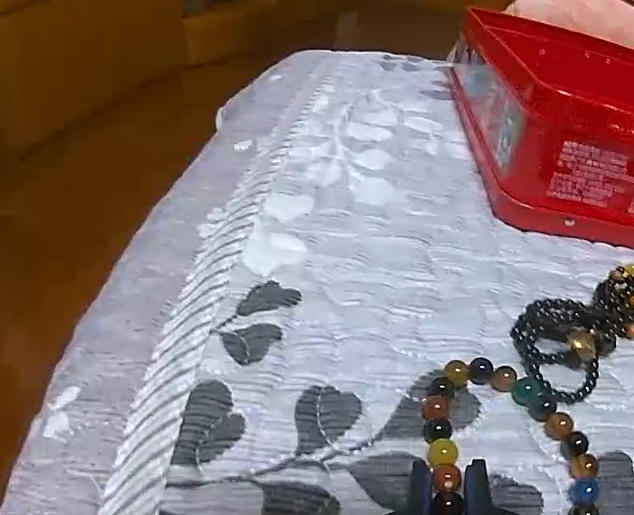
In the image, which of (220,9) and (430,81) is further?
(220,9)

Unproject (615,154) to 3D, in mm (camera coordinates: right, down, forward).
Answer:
(124, -50, 185)

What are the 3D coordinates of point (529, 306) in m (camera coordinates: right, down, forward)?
(0.072, 0.016, 0.160)

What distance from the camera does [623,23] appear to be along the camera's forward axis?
0.768 m

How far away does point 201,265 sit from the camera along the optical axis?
185 mm

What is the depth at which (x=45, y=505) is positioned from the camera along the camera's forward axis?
0.109 m

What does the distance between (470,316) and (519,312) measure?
0.020m

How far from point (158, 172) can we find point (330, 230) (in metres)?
1.135

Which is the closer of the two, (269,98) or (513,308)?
(513,308)

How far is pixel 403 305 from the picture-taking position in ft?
0.562

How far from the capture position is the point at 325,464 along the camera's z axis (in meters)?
0.122

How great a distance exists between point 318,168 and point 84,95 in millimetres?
1463

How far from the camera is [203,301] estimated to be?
0.170 m

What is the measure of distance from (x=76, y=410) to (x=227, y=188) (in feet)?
0.410

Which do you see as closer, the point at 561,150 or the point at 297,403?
the point at 297,403

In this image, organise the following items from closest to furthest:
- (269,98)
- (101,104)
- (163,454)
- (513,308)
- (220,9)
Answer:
(163,454) < (513,308) < (269,98) < (101,104) < (220,9)

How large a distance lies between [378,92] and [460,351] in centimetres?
24.0

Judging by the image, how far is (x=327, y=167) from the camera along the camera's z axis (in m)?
0.247

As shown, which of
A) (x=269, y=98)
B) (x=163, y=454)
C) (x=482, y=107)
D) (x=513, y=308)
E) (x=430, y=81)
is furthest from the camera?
(x=430, y=81)

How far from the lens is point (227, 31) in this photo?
6.063ft

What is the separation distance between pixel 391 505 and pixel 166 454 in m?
0.061

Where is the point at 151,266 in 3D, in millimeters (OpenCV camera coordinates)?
(-64, 1, 186)

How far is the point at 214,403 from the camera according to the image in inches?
5.39
